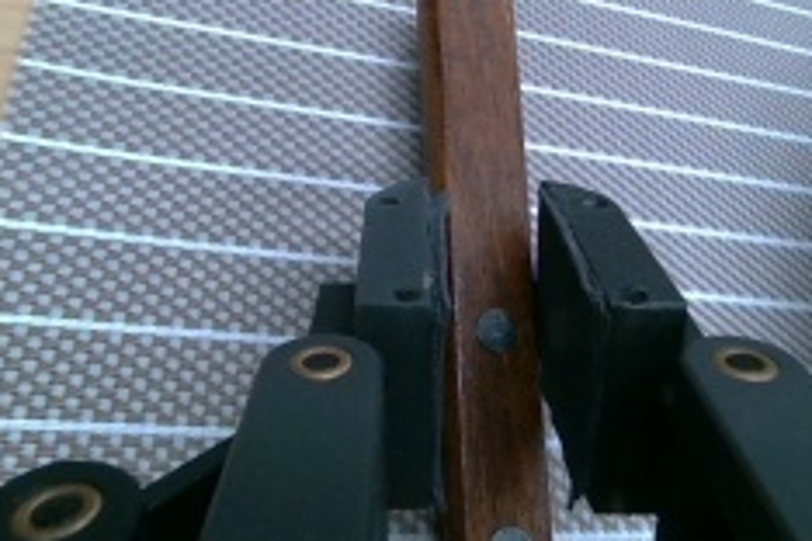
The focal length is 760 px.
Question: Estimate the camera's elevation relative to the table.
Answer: 104 millimeters.

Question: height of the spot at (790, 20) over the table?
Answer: 0 millimeters.

